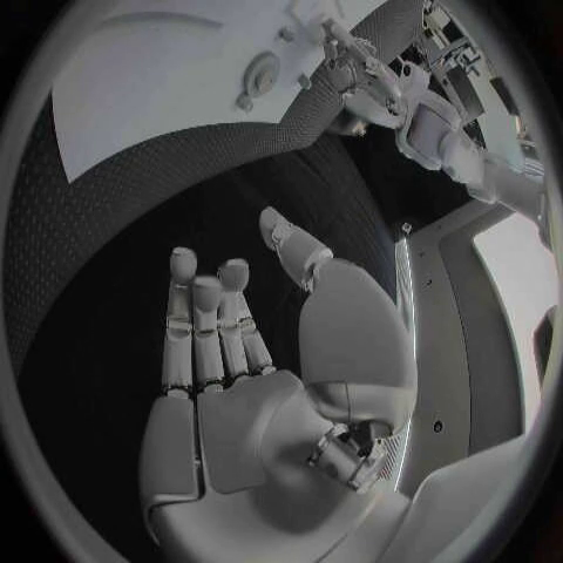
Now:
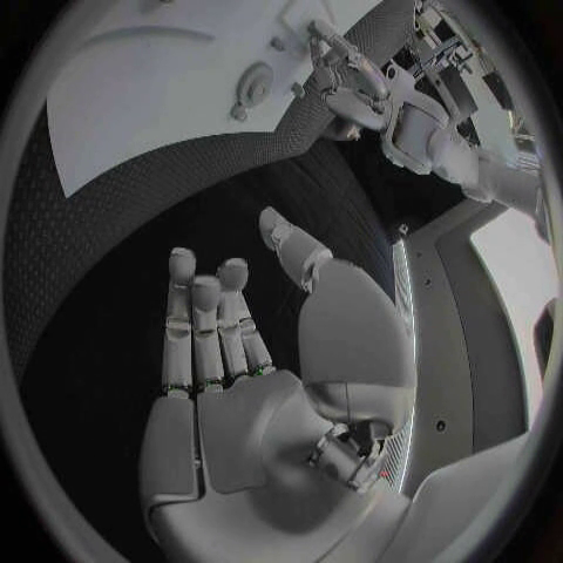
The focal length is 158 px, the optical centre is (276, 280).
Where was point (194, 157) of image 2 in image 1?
[198, 146]
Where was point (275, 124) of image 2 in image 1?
[280, 116]
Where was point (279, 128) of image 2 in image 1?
[285, 120]
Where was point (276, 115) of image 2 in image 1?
[282, 106]
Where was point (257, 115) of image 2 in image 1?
[263, 105]
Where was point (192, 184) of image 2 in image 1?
[196, 173]
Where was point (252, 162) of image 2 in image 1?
[257, 153]
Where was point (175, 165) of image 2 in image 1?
[178, 154]
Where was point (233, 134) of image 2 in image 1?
[239, 124]
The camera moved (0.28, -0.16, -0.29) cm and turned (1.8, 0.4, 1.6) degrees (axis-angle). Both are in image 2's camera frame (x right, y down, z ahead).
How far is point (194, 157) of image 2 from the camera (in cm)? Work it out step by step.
Same point in image 1: (198, 146)
Lens distortion: too large to triangulate
Estimated depth: about 20.2 cm
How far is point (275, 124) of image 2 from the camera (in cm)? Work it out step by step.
Same point in image 1: (280, 116)
Lens distortion: small
Corrected for the turn = (280, 116) rotated by (-1.8, -0.4, -1.6) degrees = (274, 126)
Shift in y = 126 - 124 = 2 px, too small to triangulate
Estimated depth: about 30.1 cm
